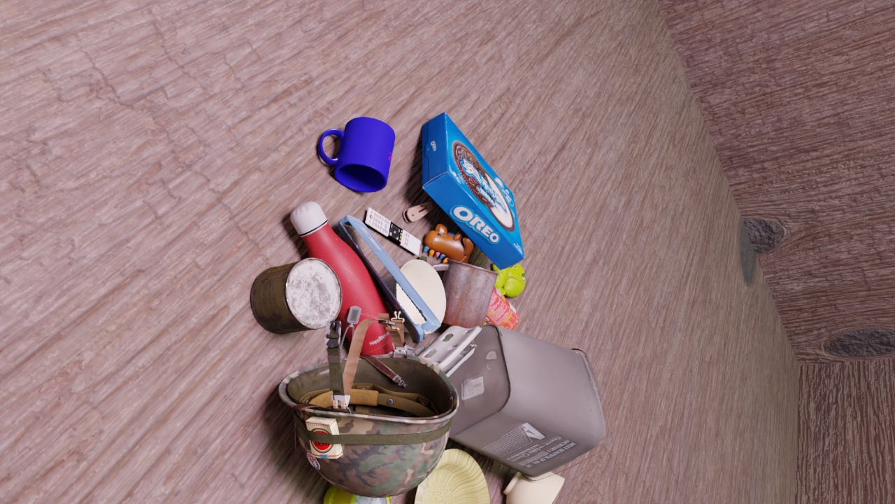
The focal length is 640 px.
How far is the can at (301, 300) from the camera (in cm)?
82.4
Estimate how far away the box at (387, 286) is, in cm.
90.6
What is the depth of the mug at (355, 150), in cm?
96.7
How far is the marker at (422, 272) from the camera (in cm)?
105.6
